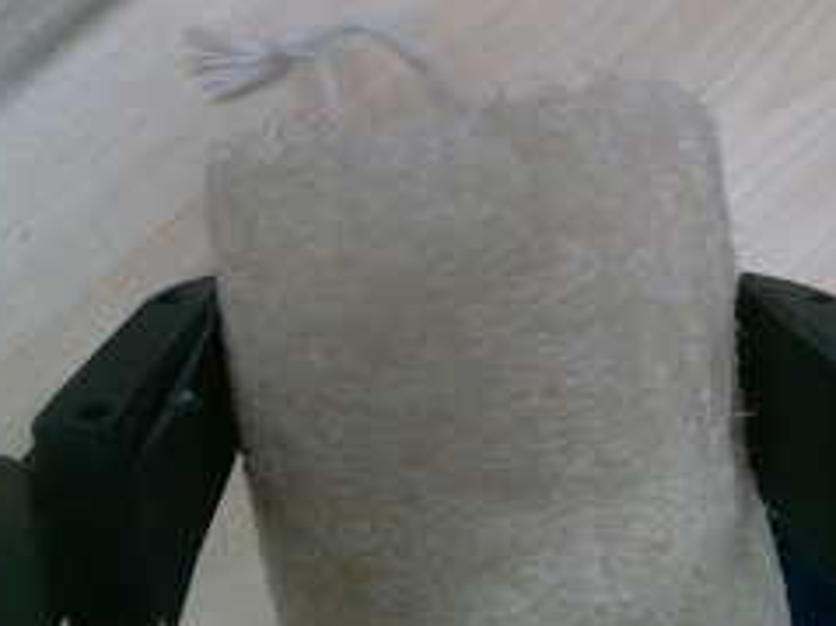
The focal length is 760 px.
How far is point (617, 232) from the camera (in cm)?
7.4
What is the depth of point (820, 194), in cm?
20.1
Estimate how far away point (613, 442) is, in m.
0.076
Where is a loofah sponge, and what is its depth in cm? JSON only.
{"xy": [477, 267], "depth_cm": 7.3}
